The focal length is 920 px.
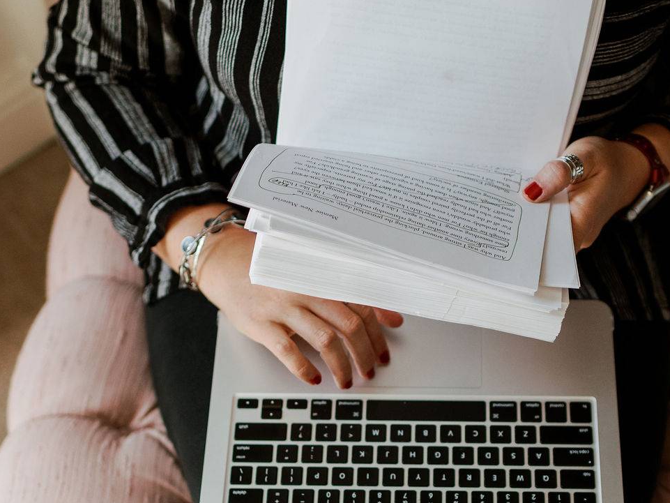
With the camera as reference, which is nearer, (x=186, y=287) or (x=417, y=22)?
(x=417, y=22)

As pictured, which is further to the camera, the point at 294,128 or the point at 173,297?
the point at 173,297

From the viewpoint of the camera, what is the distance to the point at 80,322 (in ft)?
3.47

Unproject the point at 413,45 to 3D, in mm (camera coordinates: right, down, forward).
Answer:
(61, -155, 711)

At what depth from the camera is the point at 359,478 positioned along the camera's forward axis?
2.53 feet

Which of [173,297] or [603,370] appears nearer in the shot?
[603,370]

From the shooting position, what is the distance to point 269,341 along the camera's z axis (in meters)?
0.80

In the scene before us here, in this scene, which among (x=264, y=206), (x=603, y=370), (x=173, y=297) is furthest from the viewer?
(x=173, y=297)

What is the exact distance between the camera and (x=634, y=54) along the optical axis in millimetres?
812

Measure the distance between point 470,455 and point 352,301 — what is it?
19 cm

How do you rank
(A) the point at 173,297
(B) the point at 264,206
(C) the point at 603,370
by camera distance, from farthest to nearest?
(A) the point at 173,297 > (C) the point at 603,370 > (B) the point at 264,206

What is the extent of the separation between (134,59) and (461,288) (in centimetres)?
47

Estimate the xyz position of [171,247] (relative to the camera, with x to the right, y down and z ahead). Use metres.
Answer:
(-0.15, 0.00, 0.90)

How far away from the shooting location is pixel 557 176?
0.72 meters

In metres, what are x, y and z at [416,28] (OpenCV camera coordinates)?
(0.06, -0.17, 0.71)

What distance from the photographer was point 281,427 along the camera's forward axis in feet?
2.62

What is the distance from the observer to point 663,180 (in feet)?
2.79

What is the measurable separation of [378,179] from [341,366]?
178 millimetres

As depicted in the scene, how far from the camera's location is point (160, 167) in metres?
0.91

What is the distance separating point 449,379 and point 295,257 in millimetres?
215

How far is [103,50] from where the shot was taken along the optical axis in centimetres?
93

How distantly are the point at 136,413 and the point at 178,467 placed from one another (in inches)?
3.4

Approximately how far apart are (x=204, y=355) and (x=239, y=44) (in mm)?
291
